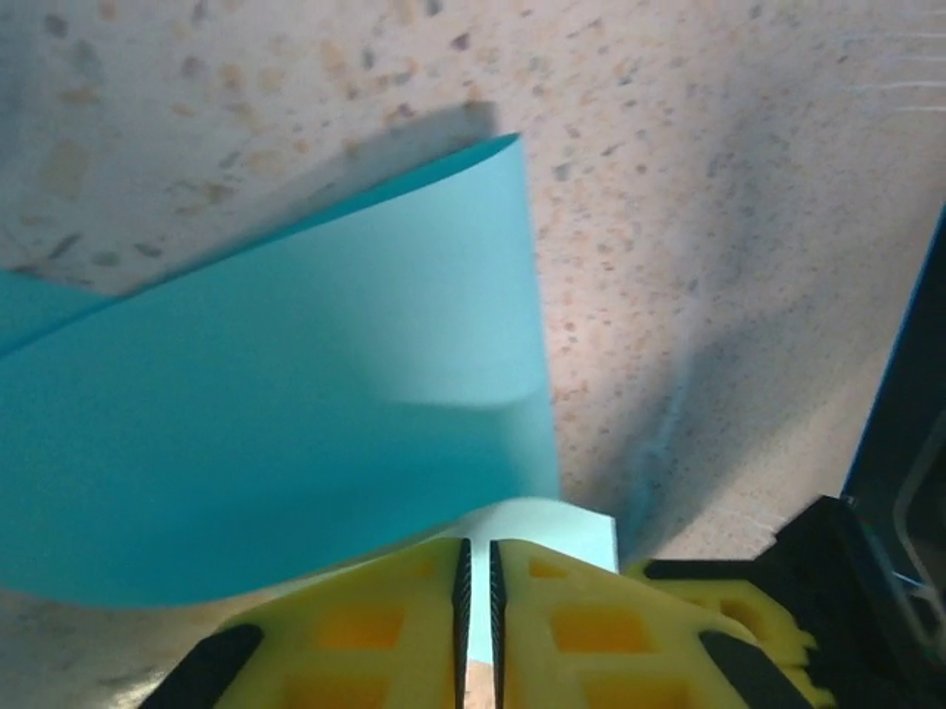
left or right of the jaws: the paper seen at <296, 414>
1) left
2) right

1

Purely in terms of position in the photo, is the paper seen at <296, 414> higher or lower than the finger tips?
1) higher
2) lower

1

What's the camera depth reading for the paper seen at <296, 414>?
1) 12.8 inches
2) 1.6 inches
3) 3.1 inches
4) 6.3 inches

3

